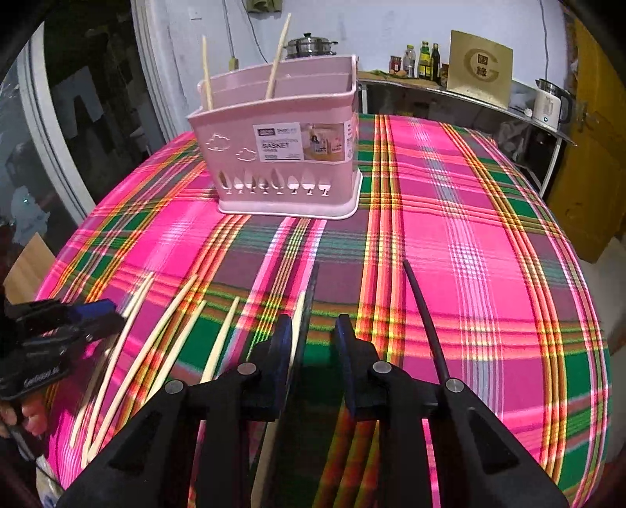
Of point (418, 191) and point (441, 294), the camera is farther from point (418, 191).
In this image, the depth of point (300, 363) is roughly 13.1 cm.
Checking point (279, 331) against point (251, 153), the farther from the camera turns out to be point (251, 153).
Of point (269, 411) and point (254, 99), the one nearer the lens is point (269, 411).
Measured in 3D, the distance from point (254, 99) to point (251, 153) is 6.0 cm.
